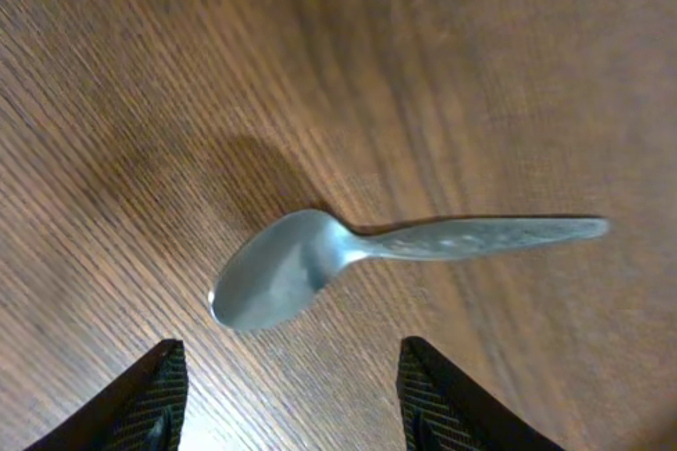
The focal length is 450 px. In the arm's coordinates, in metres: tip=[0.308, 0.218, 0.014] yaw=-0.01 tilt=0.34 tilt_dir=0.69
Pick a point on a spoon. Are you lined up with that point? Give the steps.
Spoon: at (304, 249)
Where the gripper would land: (266, 303)
Error right in the picture ~ 0.011 m
Error up in the picture ~ 0.014 m
Picture right, in the arm's axes = (cos(yaw), sin(yaw)) = (cos(-0.01), sin(-0.01)) = (1.000, -0.010)
Picture up, in the arm's axes = (-sin(yaw), cos(yaw)) = (0.010, 1.000)
Move = error right * picture right + error up * picture up = 0.011 * (1.000, -0.010) + 0.014 * (0.010, 1.000) = (0.011, 0.014) m
Goal = tip + move = (0.308, 0.218) + (0.011, 0.014) = (0.319, 0.232) m
Length of the move = sqrt(0.011**2 + 0.014**2) = 0.018 m
Lined up (within 0.02 m)? 0.018 < 0.02, so yes
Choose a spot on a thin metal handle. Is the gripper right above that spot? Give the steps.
Thin metal handle: at (452, 240)
Where the gripper would land: (266, 303)
Error right in the picture ~ 0.058 m
Error up in the picture ~ 0.013 m
Picture right, in the arm's axes = (cos(yaw), sin(yaw)) = (cos(-0.01), sin(-0.01)) = (1.000, -0.010)
Picture up, in the arm's axes = (-sin(yaw), cos(yaw)) = (0.010, 1.000)
Move = error right * picture right + error up * picture up = 0.058 * (1.000, -0.010) + 0.013 * (0.010, 1.000) = (0.058, 0.012) m
Goal = tip + move = (0.308, 0.218) + (0.058, 0.012) = (0.366, 0.230) m
Length of the move = sqrt(0.058**2 + 0.012**2) = 0.059 m
Lined up (within 0.02 m)? 0.059 >= 0.02, so no
